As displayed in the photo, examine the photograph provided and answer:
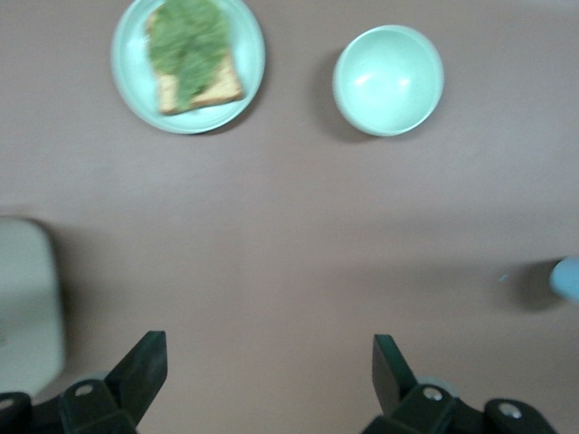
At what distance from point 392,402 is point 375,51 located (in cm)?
45.8

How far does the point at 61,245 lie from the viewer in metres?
0.511

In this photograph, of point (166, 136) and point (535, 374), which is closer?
point (166, 136)

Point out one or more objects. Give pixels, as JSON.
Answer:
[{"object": "blue cup", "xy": [568, 278]}]

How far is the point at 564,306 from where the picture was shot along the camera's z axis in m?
0.531

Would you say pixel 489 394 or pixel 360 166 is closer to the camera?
pixel 360 166

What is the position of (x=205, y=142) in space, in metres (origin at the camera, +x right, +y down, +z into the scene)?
(-0.123, -0.112, 0.500)

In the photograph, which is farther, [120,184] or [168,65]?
[120,184]

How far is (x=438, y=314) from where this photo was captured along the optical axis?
0.529 m

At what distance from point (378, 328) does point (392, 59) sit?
0.387 meters

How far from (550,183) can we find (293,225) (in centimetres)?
38.4

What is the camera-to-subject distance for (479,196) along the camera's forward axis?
0.512 meters

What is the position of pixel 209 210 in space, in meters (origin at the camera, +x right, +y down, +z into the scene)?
(-0.120, -0.016, 0.509)

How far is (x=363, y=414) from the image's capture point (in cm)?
54.3

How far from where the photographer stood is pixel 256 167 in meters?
0.504

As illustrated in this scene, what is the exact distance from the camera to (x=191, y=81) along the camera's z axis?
0.456 metres

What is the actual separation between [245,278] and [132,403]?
1.313ft

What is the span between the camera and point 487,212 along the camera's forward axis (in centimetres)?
51.5
